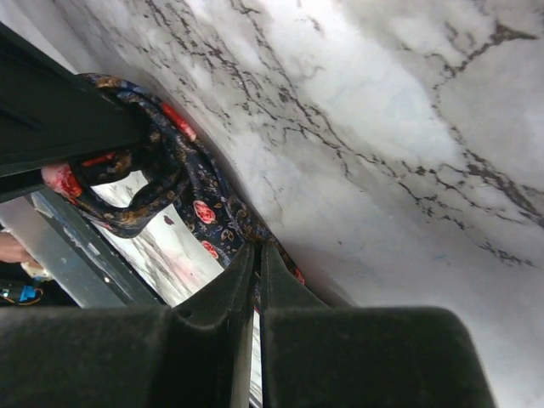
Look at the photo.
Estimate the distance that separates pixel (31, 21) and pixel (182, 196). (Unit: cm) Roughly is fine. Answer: About 12 centimetres, straight-line.
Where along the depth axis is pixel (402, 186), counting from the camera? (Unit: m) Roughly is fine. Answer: Around 0.09 metres.
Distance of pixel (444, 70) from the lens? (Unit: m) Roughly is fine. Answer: About 0.07 metres.
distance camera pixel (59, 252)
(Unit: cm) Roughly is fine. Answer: I'd say 50 centimetres.
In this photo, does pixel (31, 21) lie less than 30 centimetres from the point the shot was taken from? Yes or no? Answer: Yes.
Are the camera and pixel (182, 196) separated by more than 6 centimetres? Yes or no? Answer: Yes.
